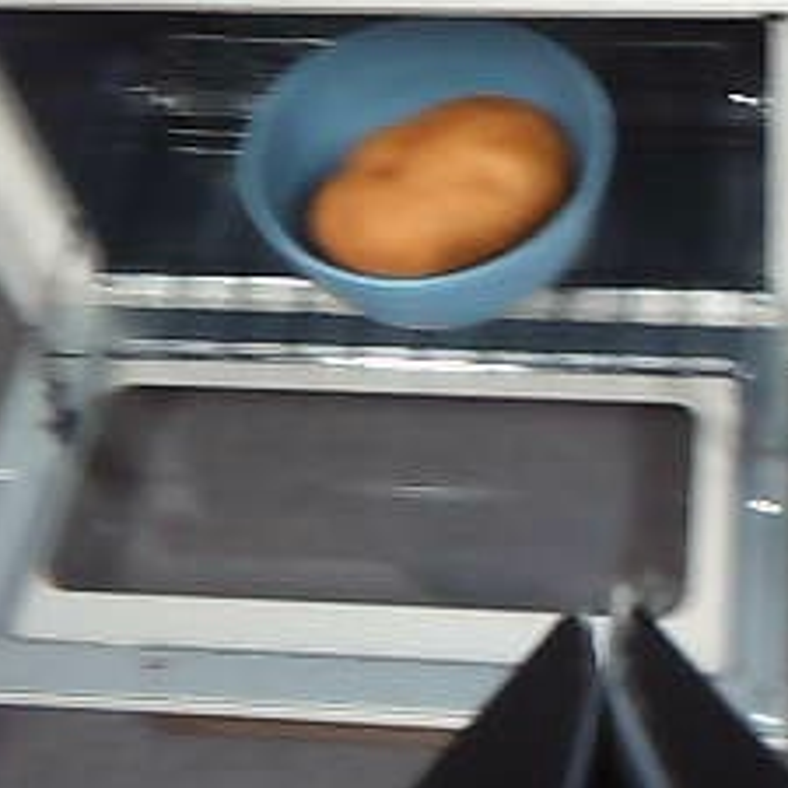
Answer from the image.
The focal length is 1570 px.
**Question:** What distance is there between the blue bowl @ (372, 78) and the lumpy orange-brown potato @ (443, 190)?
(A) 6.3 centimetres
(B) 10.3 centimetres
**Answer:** A

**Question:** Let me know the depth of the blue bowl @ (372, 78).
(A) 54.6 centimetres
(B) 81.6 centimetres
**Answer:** A

